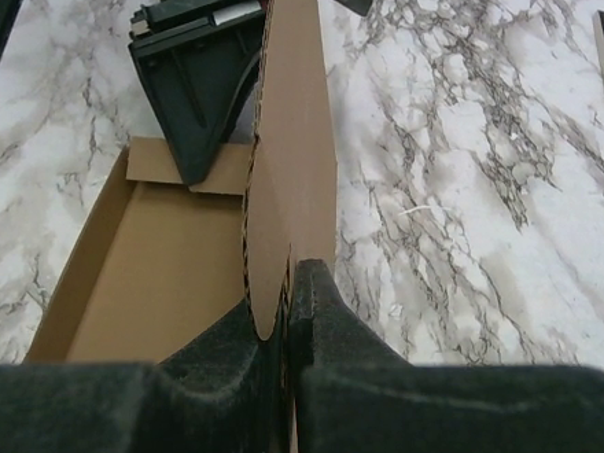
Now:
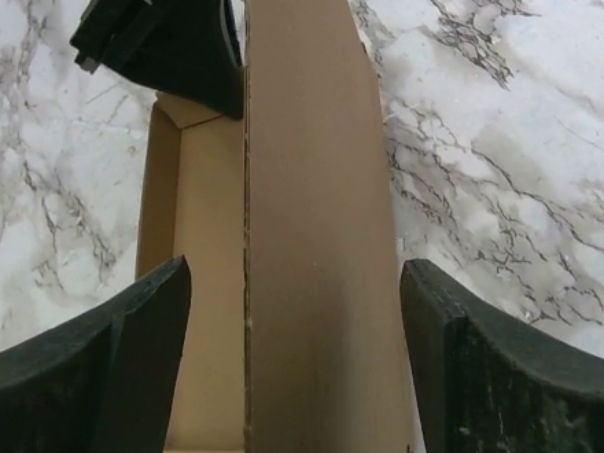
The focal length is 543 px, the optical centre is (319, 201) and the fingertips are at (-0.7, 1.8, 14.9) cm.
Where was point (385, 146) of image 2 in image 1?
[412, 227]
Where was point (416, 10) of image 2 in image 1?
[473, 137]
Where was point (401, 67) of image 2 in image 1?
[447, 174]
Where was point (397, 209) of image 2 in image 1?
[405, 281]
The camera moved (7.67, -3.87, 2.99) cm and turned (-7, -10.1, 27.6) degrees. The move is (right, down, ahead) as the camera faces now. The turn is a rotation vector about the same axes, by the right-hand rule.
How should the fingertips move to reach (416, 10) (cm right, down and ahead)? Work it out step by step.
Match in image 1: (473, 137)
Lens distortion: small
Corrected for the turn = (473, 137) rotated by (7, 10.1, -27.6) degrees = (516, -30)
Shift in x = 516 - 416 = 100 px
Pixels from centre = 516 - 319 = 197 px
Depth = (focal length · move right - pixels from centre · move ahead) / shift = (543 · 7.67 - 197 · 2.99) / 100 = (4164.81 - 589.03) / 100 = 3575.78 / 100 = 35.8 cm
Right of the camera = (x - centre x) · depth / focal length = (416 - 319) · 35.8 / 543 = 6.4 cm
Down from the camera = (y - centre y) · depth / focal length = (10 - 201) · 35.8 / 543 = -12.6 cm
Offset = (right, down, depth) - fingertips = (6.4, -12.6, 35.8) - (-0.7, 1.8, 14.9) = (7.1, -14.4, 20.9) cm
Would closing now pinch that exact spot? no
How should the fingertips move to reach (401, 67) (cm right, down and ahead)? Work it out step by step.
Match in image 1: (447, 174)
Lens distortion: small
Corrected for the turn = (447, 174) rotated by (7, 10.1, -27.6) degrees = (507, 21)
Shift in x = 507 - 401 = 106 px
Pixels from centre = 507 - 319 = 188 px
Depth = (focal length · move right - pixels from centre · move ahead) / shift = (543 · 7.67 - 188 · 2.99) / 106 = (4164.81 - 562.12) / 106 = 3602.69 / 106 = 34.0 cm
Right of the camera = (x - centre x) · depth / focal length = (401 - 319) · 34.0 / 543 = 5.1 cm
Down from the camera = (y - centre y) · depth / focal length = (67 - 201) · 34.0 / 543 = -8.4 cm
Offset = (right, down, depth) - fingertips = (5.1, -8.4, 34.0) - (-0.7, 1.8, 14.9) = (5.8, -10.2, 19.1) cm
Would closing now pinch that exact spot? no
